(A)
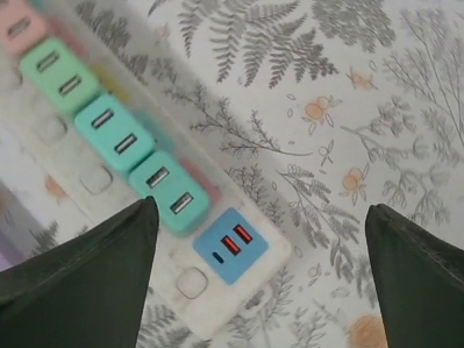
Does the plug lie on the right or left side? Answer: Left
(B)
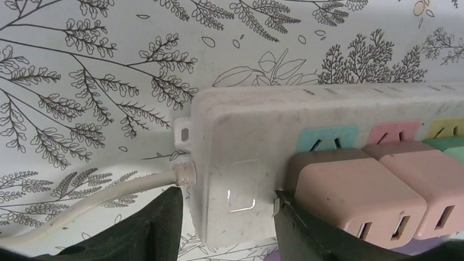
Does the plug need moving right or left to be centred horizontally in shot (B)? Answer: Left
